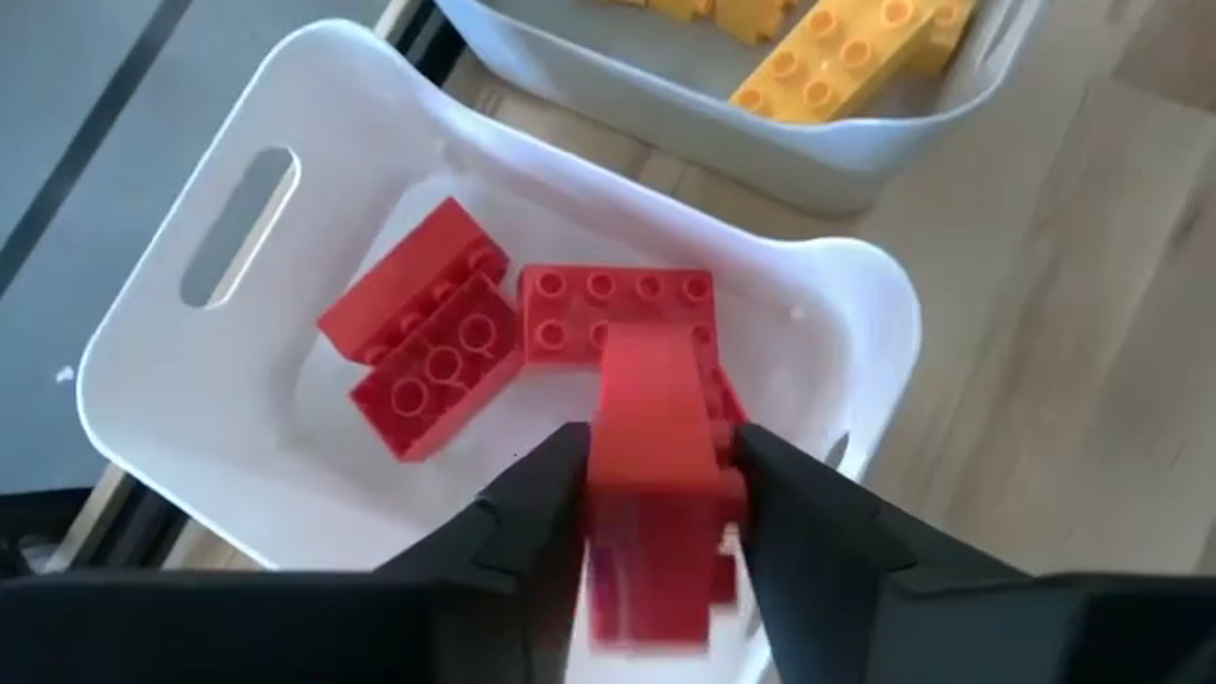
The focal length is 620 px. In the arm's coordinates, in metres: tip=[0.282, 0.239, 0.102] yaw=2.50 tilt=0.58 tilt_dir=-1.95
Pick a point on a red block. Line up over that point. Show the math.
Red block: at (654, 466)
Spot straight below the gripper: (669, 455)
Offset right in the picture ≈ -0.001 m
Offset up in the picture ≈ -0.002 m
Picture right, in the arm's axes = (cos(yaw), sin(yaw)) = (cos(2.50), sin(2.50)) = (-0.801, 0.598)
Picture up, in the arm's axes = (-sin(yaw), cos(yaw)) = (-0.598, -0.801)
Move = offset right × picture right + offset up × picture up = -0.001 × (-0.801, 0.598) + (-0.002) × (-0.598, -0.801) = (0.002, 0.001) m
Target = tip + move = (0.282, 0.239) + (0.002, 0.001) = (0.284, 0.240) m
Distance to move = √(0.002² + 0.001²) = 0.002 m
Lined up before moving (within 0.02 m)? 0.002 < 0.02, so yes
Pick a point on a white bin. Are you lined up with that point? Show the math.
White bin: at (227, 303)
Spot straight below the gripper: (669, 455)
Offset right in the picture ≈ -0.158 m
Offset up in the picture ≈ 0.056 m
Picture right, in the arm's axes = (cos(yaw), sin(yaw)) = (cos(2.50), sin(2.50)) = (-0.801, 0.598)
Picture up, in the arm's axes = (-sin(yaw), cos(yaw)) = (-0.598, -0.801)
Move = offset right × picture right + offset up × picture up = -0.158 × (-0.801, 0.598) + 0.056 × (-0.598, -0.801) = (0.093, -0.139) m
Target = tip + move = (0.282, 0.239) + (0.093, -0.139) = (0.375, 0.100) m
Distance to move = √(0.093² + (-0.139)²) = 0.167 m
Lined up (within 0.02 m)? 0.167 ≥ 0.02, so no
